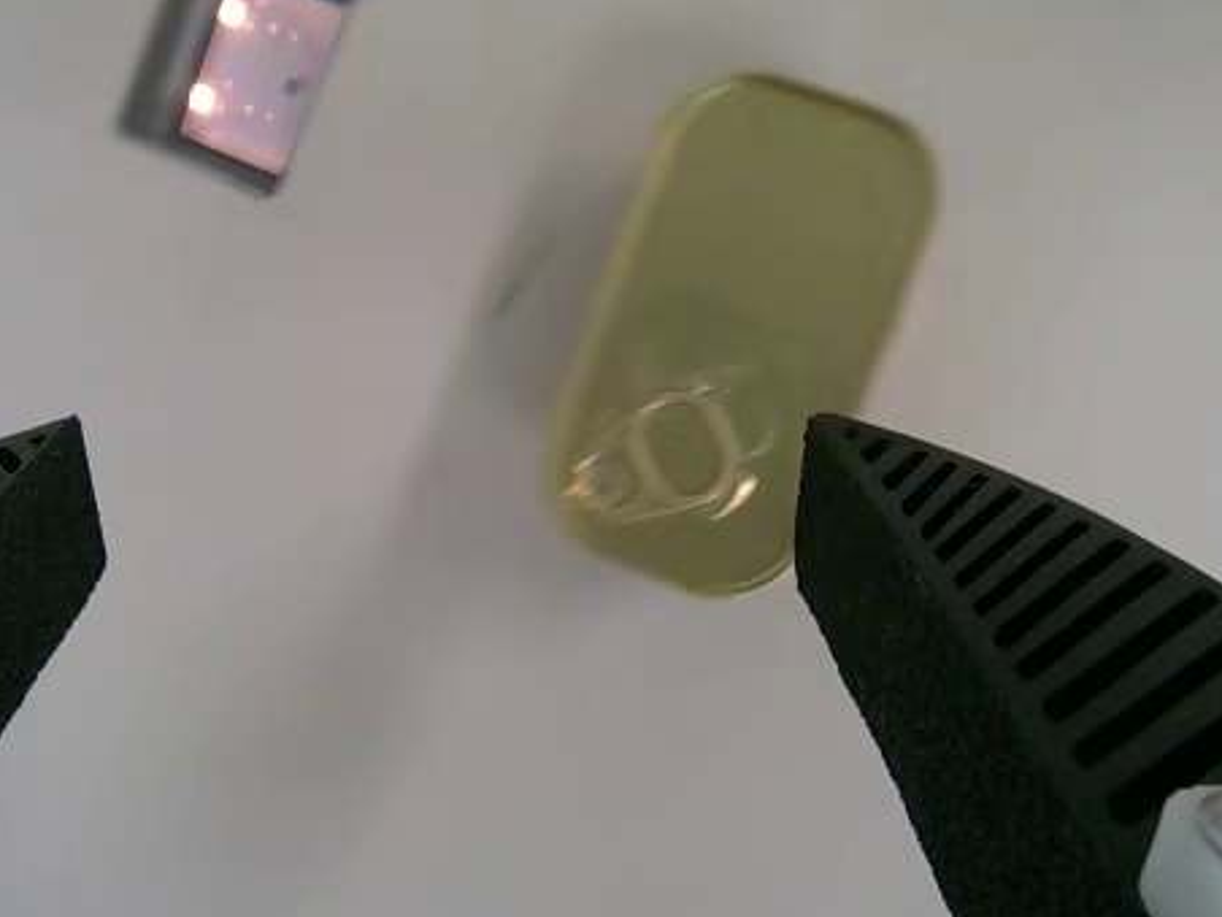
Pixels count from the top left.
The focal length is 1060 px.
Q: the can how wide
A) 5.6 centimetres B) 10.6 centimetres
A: A
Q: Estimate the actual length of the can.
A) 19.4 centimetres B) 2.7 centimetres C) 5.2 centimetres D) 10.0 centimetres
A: D
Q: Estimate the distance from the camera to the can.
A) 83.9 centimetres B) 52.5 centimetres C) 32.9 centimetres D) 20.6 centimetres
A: D
